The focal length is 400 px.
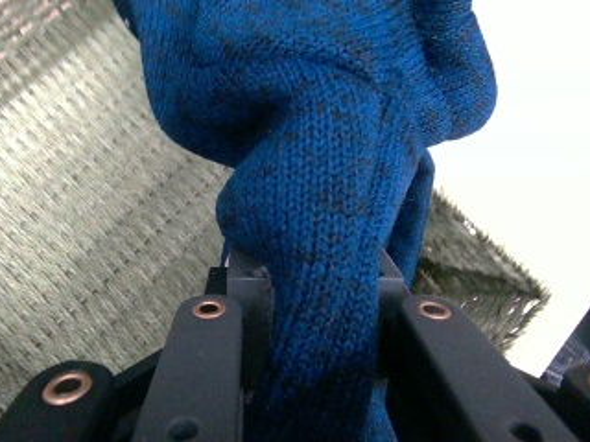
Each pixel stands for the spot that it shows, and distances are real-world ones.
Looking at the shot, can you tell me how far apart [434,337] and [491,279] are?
7.34 inches

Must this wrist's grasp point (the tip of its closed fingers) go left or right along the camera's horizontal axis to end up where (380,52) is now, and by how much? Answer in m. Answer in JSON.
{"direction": "right", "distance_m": 0.018}

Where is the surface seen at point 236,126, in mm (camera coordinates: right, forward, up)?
(-14, 96, 23)

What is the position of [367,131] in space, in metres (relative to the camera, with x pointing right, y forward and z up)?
(0.015, 0.085, 0.019)

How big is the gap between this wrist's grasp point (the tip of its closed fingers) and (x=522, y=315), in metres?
0.156

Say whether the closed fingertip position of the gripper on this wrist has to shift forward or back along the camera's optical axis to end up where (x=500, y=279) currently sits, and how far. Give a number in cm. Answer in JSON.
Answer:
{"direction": "forward", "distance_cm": 11.3}

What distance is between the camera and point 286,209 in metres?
0.080

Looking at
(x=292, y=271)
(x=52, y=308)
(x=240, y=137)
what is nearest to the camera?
(x=292, y=271)

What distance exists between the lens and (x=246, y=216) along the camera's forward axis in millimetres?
85

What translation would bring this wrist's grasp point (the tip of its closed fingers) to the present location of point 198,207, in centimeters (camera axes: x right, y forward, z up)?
(-7.4, 18.4, 1.7)

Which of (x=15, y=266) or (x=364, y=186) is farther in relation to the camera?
(x=15, y=266)

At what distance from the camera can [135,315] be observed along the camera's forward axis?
10.91 inches

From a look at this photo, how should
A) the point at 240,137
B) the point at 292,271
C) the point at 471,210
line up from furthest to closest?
1. the point at 471,210
2. the point at 240,137
3. the point at 292,271

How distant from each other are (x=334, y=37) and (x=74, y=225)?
263 millimetres

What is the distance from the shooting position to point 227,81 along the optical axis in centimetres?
8.8

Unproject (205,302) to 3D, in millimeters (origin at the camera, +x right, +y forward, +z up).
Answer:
(-17, 75, -16)

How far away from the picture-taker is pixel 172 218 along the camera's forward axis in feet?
0.961

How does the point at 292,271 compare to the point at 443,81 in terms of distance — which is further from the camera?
the point at 443,81

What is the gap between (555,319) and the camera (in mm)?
327

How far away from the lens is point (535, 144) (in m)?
0.349

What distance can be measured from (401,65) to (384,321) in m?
0.058

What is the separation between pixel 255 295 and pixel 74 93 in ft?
0.973

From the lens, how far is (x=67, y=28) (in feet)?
1.006

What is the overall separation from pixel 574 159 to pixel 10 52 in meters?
0.468

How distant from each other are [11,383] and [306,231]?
27.0 centimetres

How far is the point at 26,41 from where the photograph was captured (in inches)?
11.78

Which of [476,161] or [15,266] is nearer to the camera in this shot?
[15,266]
